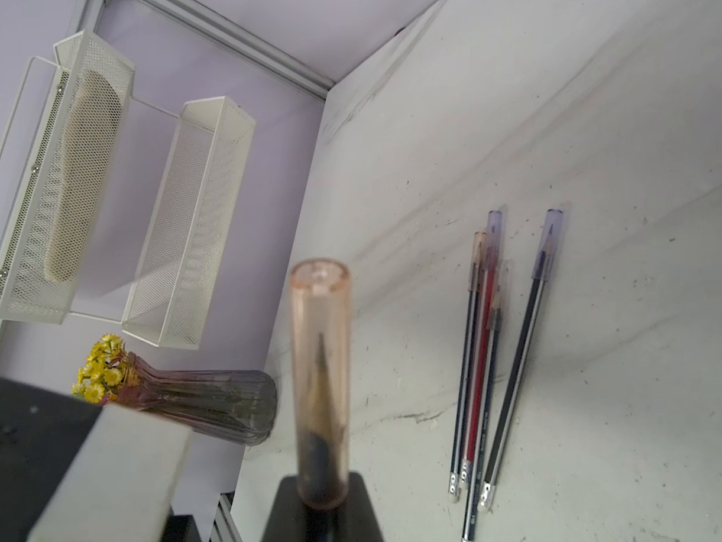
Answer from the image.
In terms of distance to the camera, which is greater: pixel <432, 39> or pixel <9, 474>? Pixel <432, 39>.
How distant is pixel <9, 474> from pixel <428, 344>? 32.7 centimeters.
So how far away from us is pixel <350, 145> in this picture? 60.7 centimeters.
distance from camera to pixel <281, 220>? 73.1 centimeters.
Report the point-to-point distance between pixel <432, 39> and pixel <281, 220>. 37.9 centimeters.
